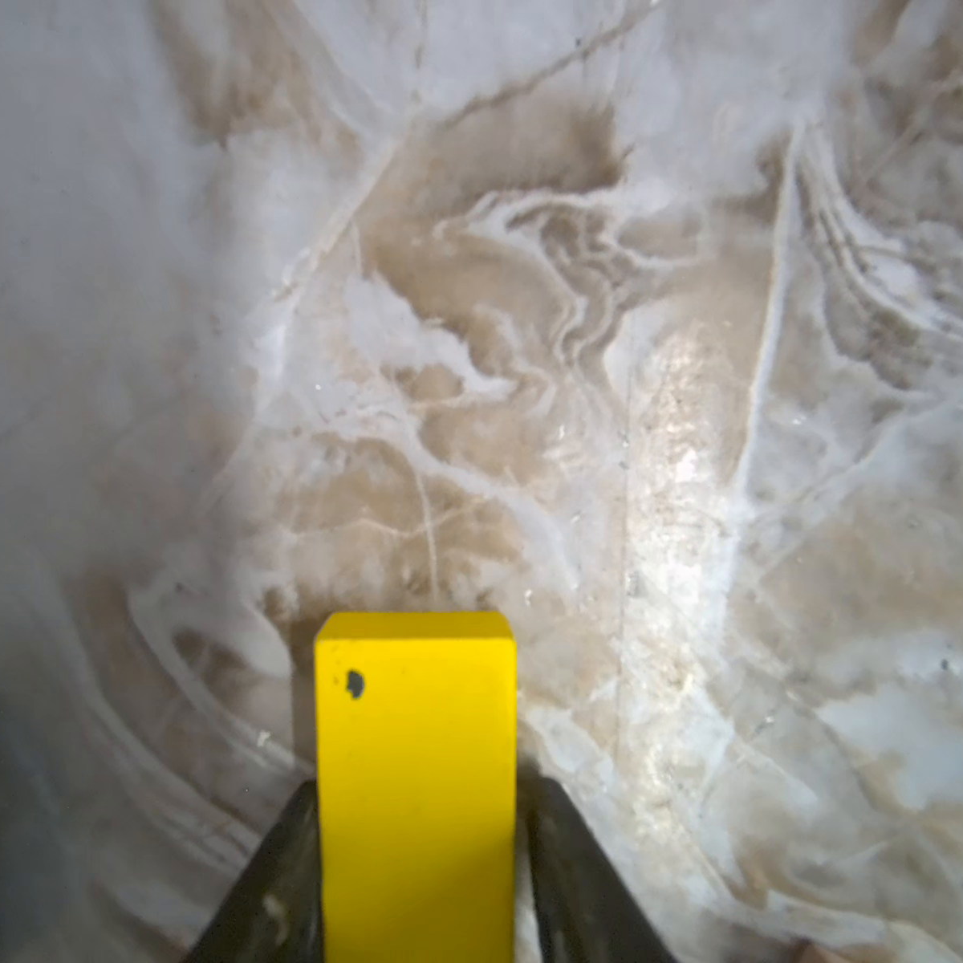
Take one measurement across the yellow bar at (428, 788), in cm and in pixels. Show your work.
Physical size ≈ 2.9 cm
Endpoints: (318, 788), (514, 788)
Size in pixels = 514 − 318 = 196 px
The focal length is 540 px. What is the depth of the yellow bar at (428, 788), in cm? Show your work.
Distance = focal length × physical size / size in pixels = 540 × 2.9 / 196 = 8.0 cm
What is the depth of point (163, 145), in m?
0.088
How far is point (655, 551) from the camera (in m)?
0.093
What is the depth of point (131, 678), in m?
0.095
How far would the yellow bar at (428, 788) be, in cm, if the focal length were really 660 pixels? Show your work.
Distance = focal length × physical size / size in pixels = 660 × 2.9 / 196 = 9.8 cm
